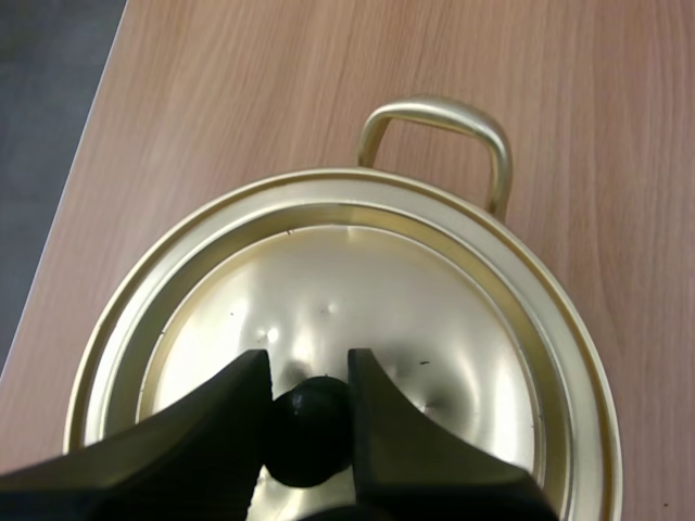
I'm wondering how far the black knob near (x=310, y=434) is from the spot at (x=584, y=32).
237 millimeters
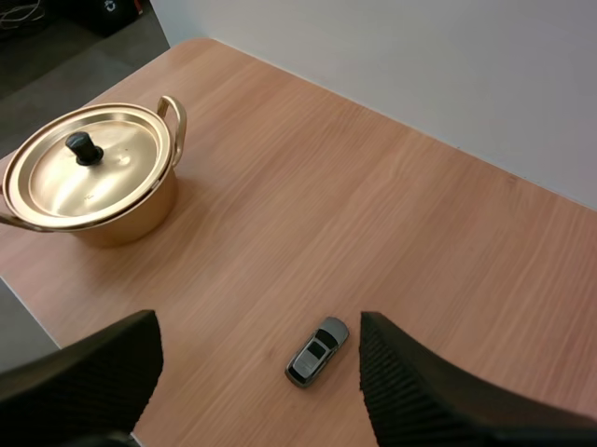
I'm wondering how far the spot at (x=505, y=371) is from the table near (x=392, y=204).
195 millimeters
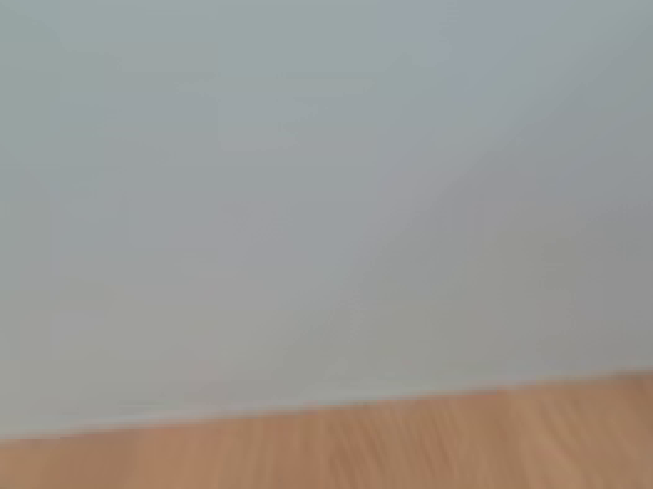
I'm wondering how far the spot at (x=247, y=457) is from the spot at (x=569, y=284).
185 millimeters
